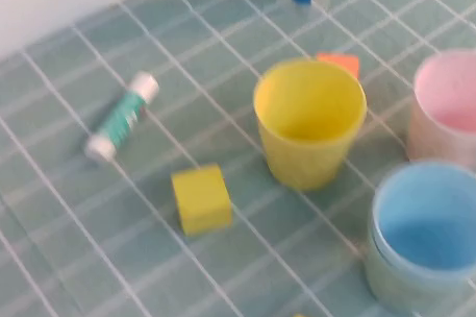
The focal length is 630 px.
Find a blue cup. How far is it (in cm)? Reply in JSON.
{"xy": [436, 232], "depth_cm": 43.7}
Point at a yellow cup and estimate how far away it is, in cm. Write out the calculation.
Position in the image: (309, 101)
Edges: (274, 175), (330, 63)
Span in pixels = √((330 - 274)² + (175 - 63)²) = 125 px
True span ≈ 9.5 cm
Distance from the camera = focal length × true span / span in pixels = 630 × 9.5 / 125 = 47.9 cm
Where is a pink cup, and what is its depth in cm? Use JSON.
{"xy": [469, 103], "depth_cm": 48.7}
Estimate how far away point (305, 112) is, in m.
0.485
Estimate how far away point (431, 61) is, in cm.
45.7
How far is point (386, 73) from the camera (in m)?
0.559
